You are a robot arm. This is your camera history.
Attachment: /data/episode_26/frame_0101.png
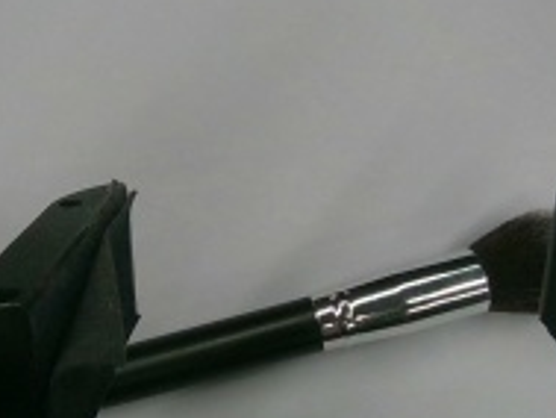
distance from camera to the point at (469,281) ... 18.7 centimeters
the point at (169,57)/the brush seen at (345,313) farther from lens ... the point at (169,57)
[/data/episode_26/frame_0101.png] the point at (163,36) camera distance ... 23.6 centimeters
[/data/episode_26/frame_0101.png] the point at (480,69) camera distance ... 23.2 centimeters
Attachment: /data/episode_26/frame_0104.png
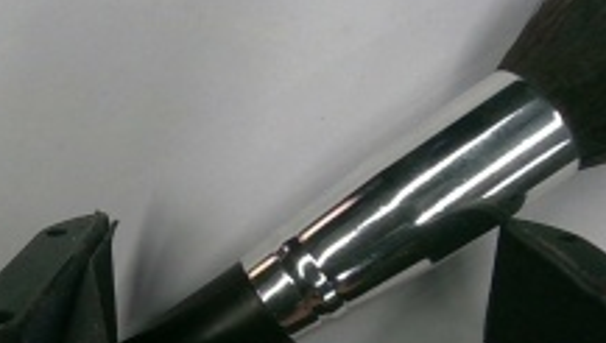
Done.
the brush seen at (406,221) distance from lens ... 9.5 centimeters
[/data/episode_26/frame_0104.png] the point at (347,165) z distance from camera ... 11.3 centimeters
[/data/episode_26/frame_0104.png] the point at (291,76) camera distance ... 11.3 centimeters
